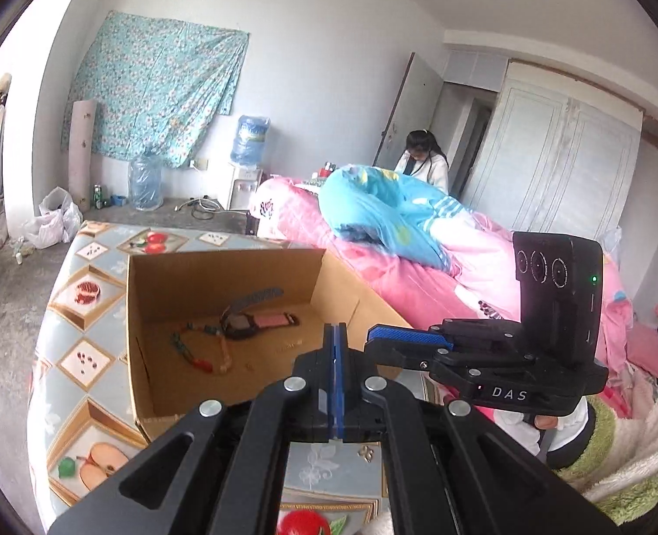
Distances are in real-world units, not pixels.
Measured point to point, the spot at 248,167 and the spot at 548,214 are 2.73 meters apart.
In the depth comparison of the spot at 548,214 and the spot at 490,123, the closer one is the spot at 548,214.
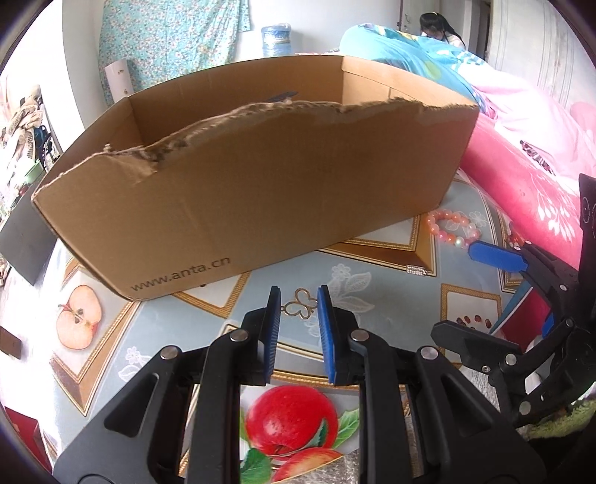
Measured point to point, the spot at 135,170 and the spot at 291,260 are 0.12 meters apart.
In the depth comparison of the spot at 371,336 and the spot at 291,260, the closer one is the spot at 371,336.
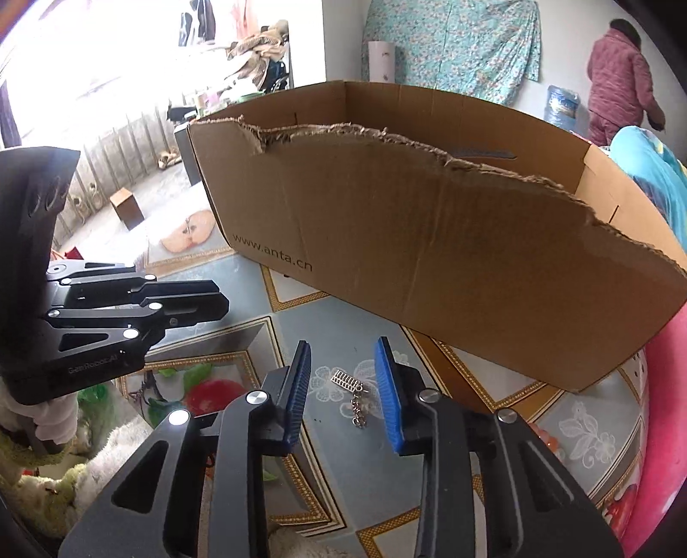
Measured point to point, the spot at 446,216 and the spot at 326,274 are 0.09 meters apart.
In the depth comparison of the spot at 326,274 and the spot at 560,298, the closer one is the spot at 560,298.
